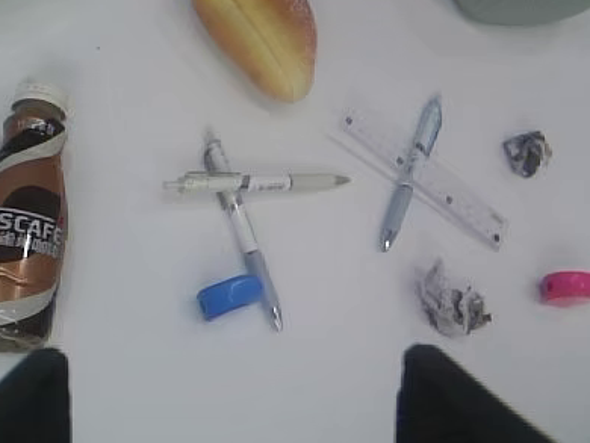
How far off is the point at x=424, y=285 from the point at x=483, y=405? Answer in millimetres. Answer in JSON.

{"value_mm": 451}

Which object has the greater depth, the point at x=571, y=32 or the point at x=103, y=224? Answer in JSON.

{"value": "point at x=571, y=32"}

From this vantage point, how far off is the point at x=56, y=359? Answer in millimetres. Answer in JSON.

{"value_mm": 110}

Need depth of the point at x=495, y=346 from the camera. Answer in millimetres. Answer in JSON.

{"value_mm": 563}

What's farther from the viewpoint: the point at x=456, y=200 or the point at x=483, y=405? Answer in JSON.

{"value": "point at x=456, y=200"}

From the camera, how far is the point at x=424, y=285? Answer in millimetres. Answer in JSON.

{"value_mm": 546}

